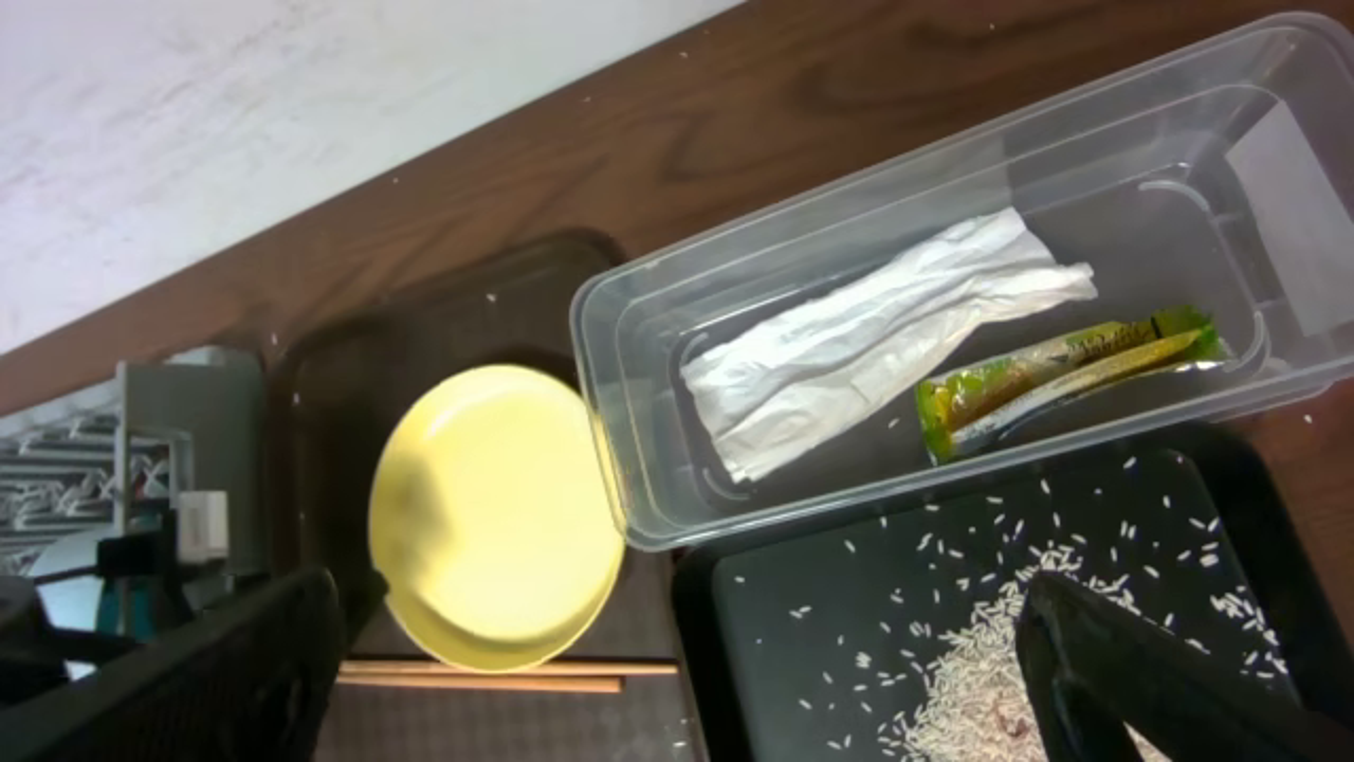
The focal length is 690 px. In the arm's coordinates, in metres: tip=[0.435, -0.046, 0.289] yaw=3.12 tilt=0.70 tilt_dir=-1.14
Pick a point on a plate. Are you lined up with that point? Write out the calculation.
Plate: pixel (498, 519)
Going straight down, the gripper lands at: (863, 542)
Offset right in the picture ≈ -0.225 m
Offset up in the picture ≈ 0.009 m
Picture right, in the arm's axes = (cos(yaw), sin(yaw)) = (cos(3.12), sin(3.12)) = (-1.000, 0.022)
Picture up, in the arm's axes = (-sin(yaw), cos(yaw)) = (-0.022, -1.000)
Move = offset right × picture right + offset up × picture up = -0.225 × (-1.000, 0.022) + 0.009 × (-0.022, -1.000) = (0.225, -0.014) m
Goal = tip + move = (0.435, -0.046) + (0.225, -0.014) = (0.660, -0.060) m
Distance to move = √(0.225² + (-0.014)²) = 0.225 m
Lined up (within 0.02 m)? 0.225 ≥ 0.02, so no
